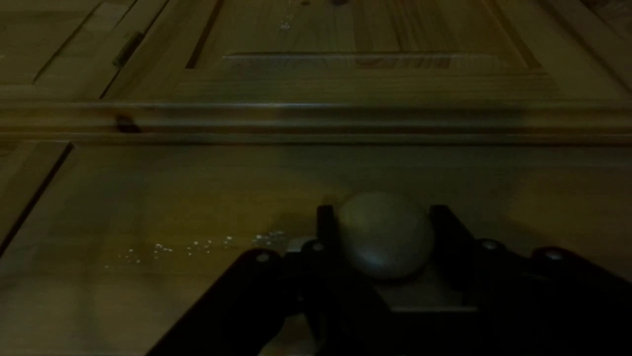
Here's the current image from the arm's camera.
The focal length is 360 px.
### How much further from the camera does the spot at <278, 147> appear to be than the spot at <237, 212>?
Roughly 3.4 centimeters farther from the camera.

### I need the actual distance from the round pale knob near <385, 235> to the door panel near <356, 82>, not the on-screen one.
My estimate is 15.0 centimeters.

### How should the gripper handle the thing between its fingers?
Hold it securely from both sides and move it gently, since its rounded surface could slip out of the fingers.

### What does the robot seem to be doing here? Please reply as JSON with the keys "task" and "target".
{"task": "gripping or reaching for a knob, probably to open or close a drawer or door", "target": "round pale knob"}

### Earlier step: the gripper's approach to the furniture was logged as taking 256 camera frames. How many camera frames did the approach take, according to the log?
256 camera frames

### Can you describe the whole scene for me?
A dark gripper is positioned around a round, pale knob on a piece of wooden furniture. Behind it is a smooth wooden front, with a molded strip and a framed panel above. The lighting is dim, and a line of small bright specks shows on the wood to the left.

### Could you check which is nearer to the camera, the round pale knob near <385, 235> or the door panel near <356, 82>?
Closer: the round pale knob

